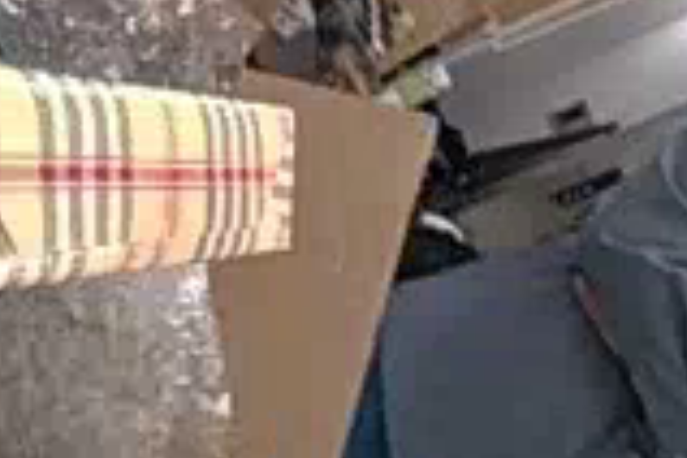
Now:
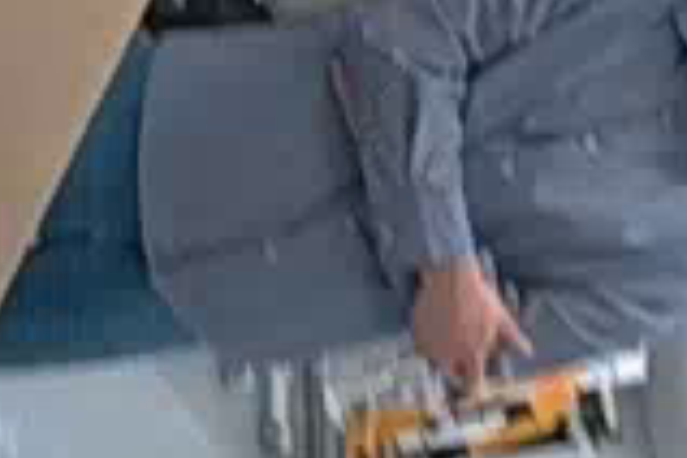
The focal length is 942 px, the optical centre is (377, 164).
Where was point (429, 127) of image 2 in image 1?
out of view
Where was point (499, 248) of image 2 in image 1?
out of view
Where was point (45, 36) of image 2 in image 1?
[287, 283]
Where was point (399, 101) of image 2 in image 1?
[665, 308]
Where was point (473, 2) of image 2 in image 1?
out of view
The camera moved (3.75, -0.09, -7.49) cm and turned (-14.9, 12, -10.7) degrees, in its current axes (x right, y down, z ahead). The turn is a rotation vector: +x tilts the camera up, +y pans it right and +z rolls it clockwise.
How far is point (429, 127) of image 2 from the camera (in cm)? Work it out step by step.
In image 1: out of view, so can't triangulate
Depth by eye ≈ 83.8 cm
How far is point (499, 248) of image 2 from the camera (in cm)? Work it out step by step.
In image 1: out of view, so can't triangulate
Depth by eye ≈ 96.9 cm
